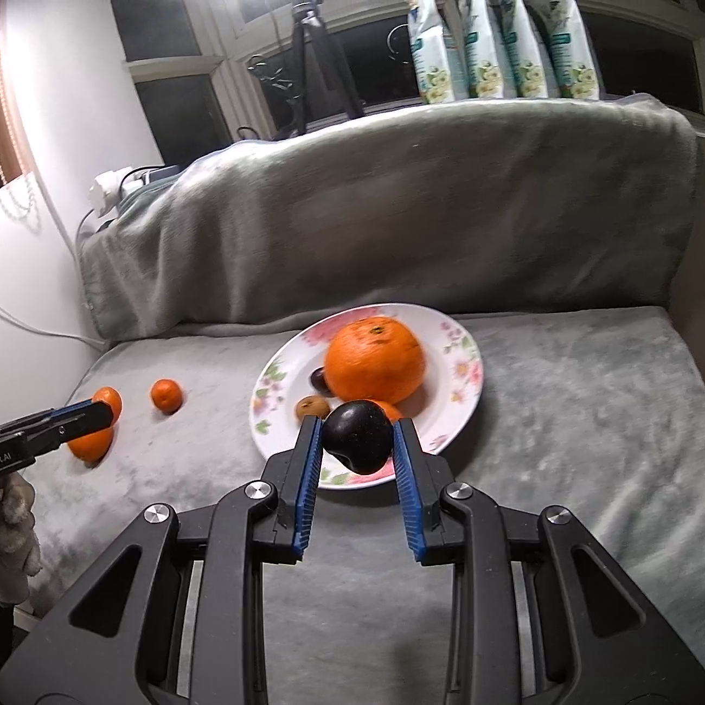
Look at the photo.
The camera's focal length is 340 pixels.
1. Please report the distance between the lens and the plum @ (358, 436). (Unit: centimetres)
about 11.1 centimetres
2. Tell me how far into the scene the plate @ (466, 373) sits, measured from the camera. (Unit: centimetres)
about 22.4 centimetres
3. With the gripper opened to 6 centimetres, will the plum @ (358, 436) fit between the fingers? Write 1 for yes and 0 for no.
1
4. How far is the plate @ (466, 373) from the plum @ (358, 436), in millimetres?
about 137 millimetres
